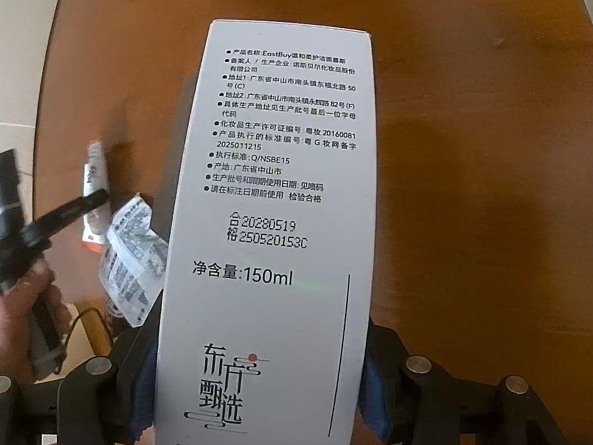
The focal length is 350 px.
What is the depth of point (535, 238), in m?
0.120
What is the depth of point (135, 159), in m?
0.344
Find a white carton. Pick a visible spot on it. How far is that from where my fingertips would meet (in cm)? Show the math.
Where the fingertips would meet: pixel (259, 305), depth ~ 12.9 cm
White carton: pixel (271, 239), depth ~ 9.0 cm
Ahead = object depth - fingertip depth = 9.0 - 12.9 = -3.9 cm
Right of the fingertips ~ 0.3 cm
Down from the fingertips ~ -2.9 cm
Straight-line distance = sqrt(ahead**2 + right**2 + down**2) = sqrt((-3.9)**2 + 0.3**2 + (-2.9)**2) = 4.9 cm
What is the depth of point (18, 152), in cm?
70.8
